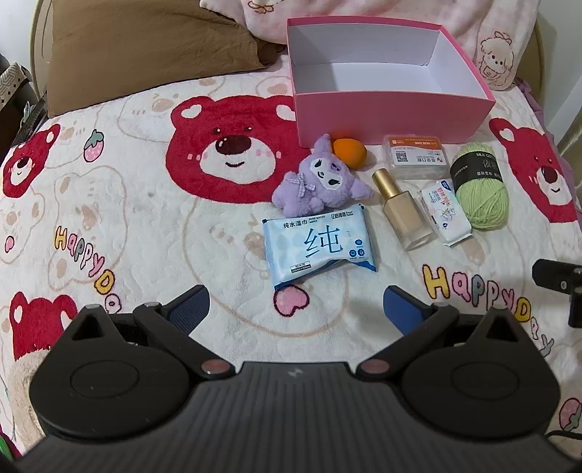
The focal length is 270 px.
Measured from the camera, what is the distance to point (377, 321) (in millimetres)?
280

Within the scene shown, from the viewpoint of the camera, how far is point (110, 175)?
0.381 metres

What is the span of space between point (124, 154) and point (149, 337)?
0.438 m

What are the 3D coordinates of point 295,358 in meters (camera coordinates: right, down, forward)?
(0.002, 0.143, 0.268)

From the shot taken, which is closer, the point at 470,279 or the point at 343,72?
the point at 470,279

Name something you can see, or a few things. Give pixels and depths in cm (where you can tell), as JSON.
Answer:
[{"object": "blue wipes pack", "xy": [320, 245], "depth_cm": 30.2}, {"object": "clear plastic case", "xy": [416, 154]}, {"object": "purple plush toy", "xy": [321, 179], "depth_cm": 32.1}, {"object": "small tissue pack", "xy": [446, 213], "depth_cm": 30.9}, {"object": "gold-capped bottle", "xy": [402, 210], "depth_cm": 31.3}, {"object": "brown pillow", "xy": [145, 47], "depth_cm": 39.5}]

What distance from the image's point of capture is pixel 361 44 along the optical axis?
0.401 m

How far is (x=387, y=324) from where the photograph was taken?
0.277 meters

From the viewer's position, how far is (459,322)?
8.0 cm

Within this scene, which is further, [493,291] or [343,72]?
[343,72]

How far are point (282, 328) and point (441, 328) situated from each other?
23.0 cm

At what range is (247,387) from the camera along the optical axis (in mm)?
52

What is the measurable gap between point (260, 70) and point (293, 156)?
0.704ft

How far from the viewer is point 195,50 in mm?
408

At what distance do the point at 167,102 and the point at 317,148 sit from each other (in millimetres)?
315

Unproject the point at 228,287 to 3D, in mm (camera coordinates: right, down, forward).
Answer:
(-76, 72, 303)

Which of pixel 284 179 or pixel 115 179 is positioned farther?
pixel 115 179

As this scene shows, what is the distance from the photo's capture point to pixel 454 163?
0.323 metres
